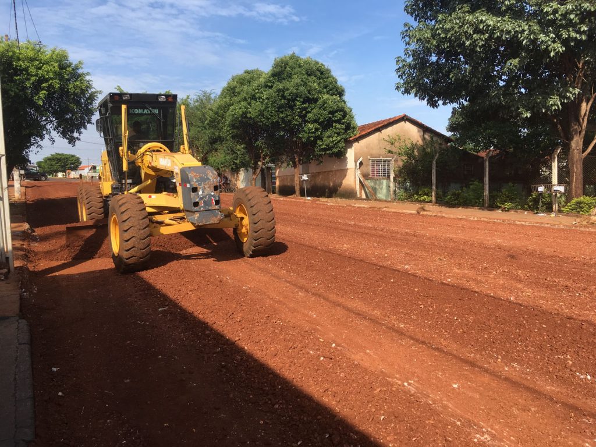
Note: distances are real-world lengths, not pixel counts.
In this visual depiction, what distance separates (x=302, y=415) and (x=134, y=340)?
2222 mm

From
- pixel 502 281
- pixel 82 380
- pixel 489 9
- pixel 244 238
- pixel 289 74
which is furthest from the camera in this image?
pixel 289 74

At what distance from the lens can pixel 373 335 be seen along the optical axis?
14.3ft

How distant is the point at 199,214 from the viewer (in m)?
6.82

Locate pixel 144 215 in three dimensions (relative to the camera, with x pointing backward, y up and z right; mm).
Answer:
(-6953, 128, -2514)

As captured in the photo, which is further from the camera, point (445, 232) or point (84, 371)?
point (445, 232)

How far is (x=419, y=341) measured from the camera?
166 inches

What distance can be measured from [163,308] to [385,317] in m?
2.73

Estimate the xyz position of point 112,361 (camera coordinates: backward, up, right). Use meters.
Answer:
(-3.97, -1.28, -1.73)

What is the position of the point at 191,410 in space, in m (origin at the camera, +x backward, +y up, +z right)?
(-3.15, -1.39, -0.79)

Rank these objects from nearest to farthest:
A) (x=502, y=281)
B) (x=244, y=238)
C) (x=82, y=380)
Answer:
(x=82, y=380) → (x=502, y=281) → (x=244, y=238)

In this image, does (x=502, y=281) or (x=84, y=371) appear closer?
(x=84, y=371)

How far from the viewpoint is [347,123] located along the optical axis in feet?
74.5

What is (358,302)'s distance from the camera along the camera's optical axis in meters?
5.31

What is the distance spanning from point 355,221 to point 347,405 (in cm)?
960

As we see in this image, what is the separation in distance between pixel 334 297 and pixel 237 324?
1.44 m

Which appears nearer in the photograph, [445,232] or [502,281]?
[502,281]

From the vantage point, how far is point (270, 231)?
25.0 feet

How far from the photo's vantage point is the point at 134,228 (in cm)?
683

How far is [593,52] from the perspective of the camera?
11641mm

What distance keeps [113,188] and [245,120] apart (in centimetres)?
1535

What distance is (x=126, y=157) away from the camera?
868 centimetres

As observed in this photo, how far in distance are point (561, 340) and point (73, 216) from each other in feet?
50.4
